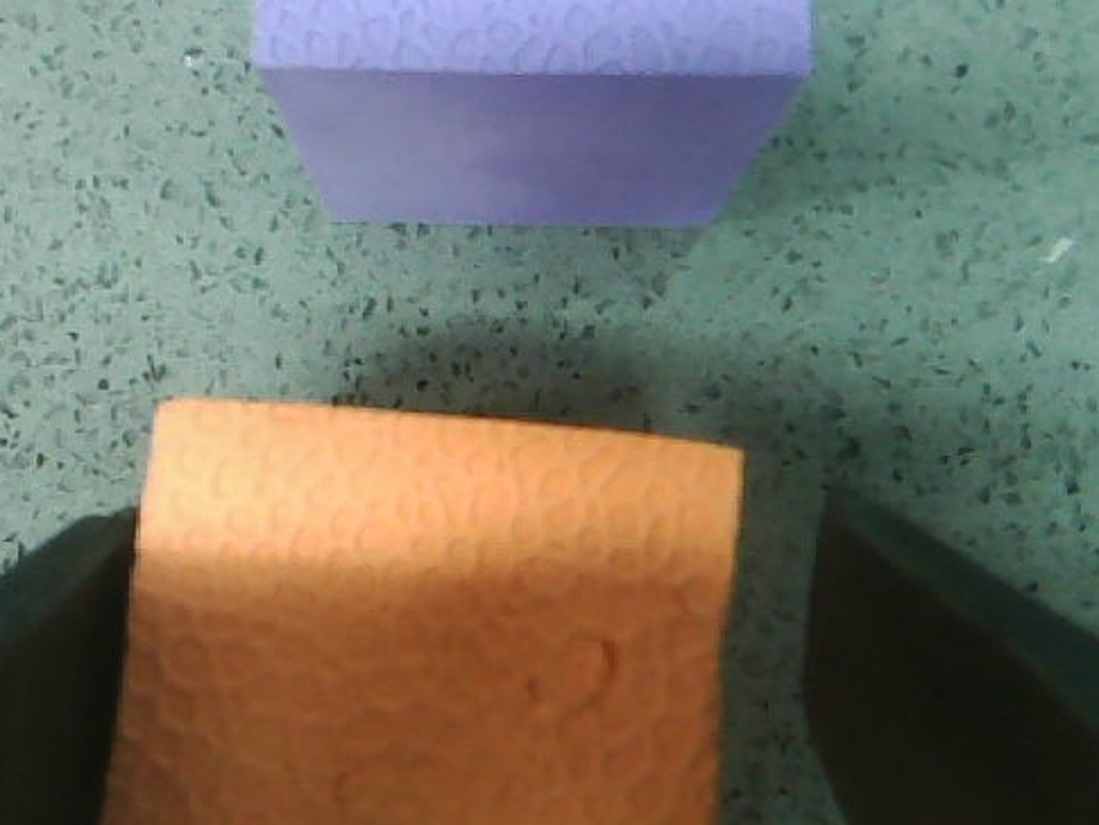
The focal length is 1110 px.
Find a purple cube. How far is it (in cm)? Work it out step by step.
Location: (522, 23)
Endpoints: (257, 28), (810, 28)
Apparent size = 810 - 257 = 553 px
True size ≈ 6.0 cm
Distance = focal length * true size / apparent size = 1110 * 6.0 / 553 = 12.0 cm
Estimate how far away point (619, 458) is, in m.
0.112
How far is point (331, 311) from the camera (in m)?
0.177
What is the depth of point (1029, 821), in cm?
8.0
